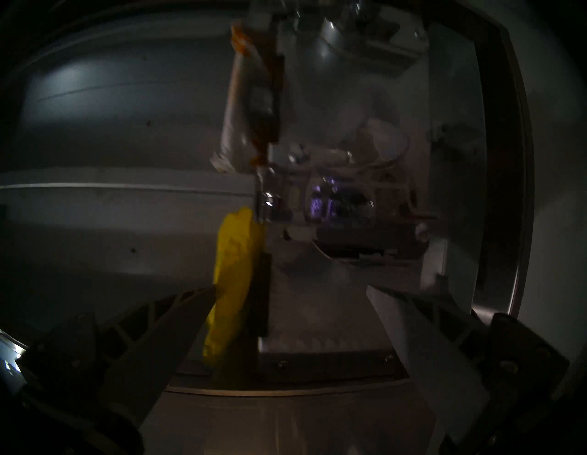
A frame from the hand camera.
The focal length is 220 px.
**What's the camera's distance to the spot at column 211, row 169? Answer in millimetres.**
Its depth is about 204 mm.

**the depth at the spot at column 500, row 187? Answer in millimetres.**
Around 136 mm.

**Could you estimate how far the spot at column 135, row 184 is from the camera? Answer in millimetres.**
121 mm from the camera.

**Judging from the image, how far is the spot at column 252, row 323 from the spot at column 261, row 218? Answer in millimetres.**
Somewhere around 66 mm.

**In this picture, how far from the camera is the spot at column 261, row 218? Answer in millimetres.**
Roughly 111 mm from the viewpoint.

**Tell me the distance from the viewpoint to the spot at column 252, row 323. Answer in millimetres.**
I'd estimate 132 mm.

